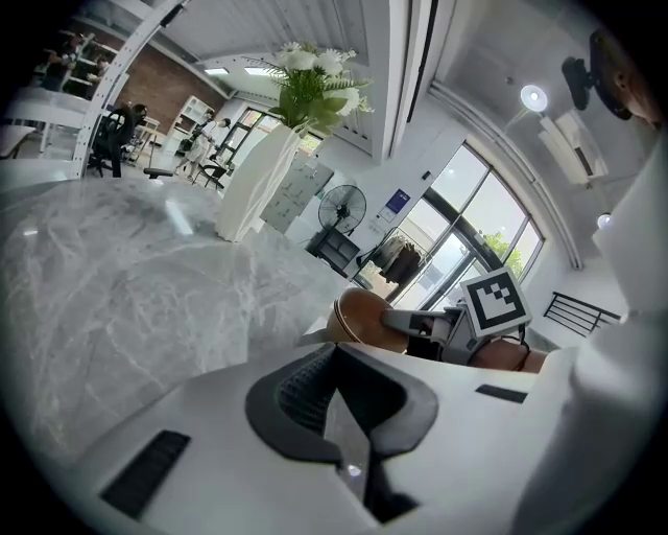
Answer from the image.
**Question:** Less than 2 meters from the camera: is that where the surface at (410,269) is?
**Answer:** Nope.

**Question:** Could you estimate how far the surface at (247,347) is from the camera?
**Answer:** About 0.134 meters.

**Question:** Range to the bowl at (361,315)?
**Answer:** About 0.243 meters.

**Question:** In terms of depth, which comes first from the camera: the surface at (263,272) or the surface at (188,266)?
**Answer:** The surface at (188,266).

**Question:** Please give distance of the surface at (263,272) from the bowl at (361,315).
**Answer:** About 0.177 meters.

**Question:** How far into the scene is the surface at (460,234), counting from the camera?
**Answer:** About 2.929 meters.

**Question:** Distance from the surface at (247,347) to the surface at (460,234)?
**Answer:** About 4.119 meters.

